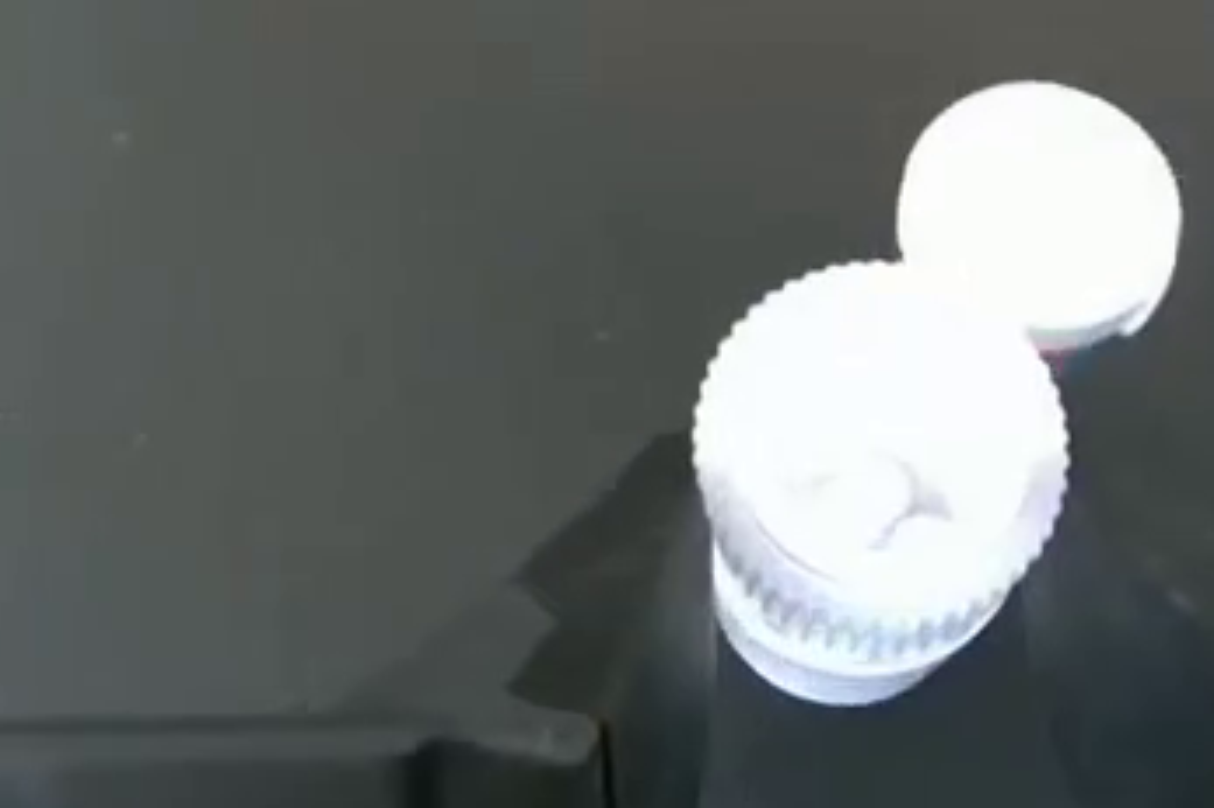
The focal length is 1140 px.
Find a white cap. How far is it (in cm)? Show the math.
Pixel: (1040, 208)
Endpoints: (929, 130), (1166, 286)
Apparent span = sqrt((1166 - 929)**2 + (286 - 130)**2) = 284 px
Actual span ~ 2.6 cm
Distance = focal length * actual span / apparent span = 1140 * 2.6 / 284 = 10.4 cm
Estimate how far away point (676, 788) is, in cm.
8.3
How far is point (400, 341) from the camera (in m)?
0.17
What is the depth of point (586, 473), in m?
0.16
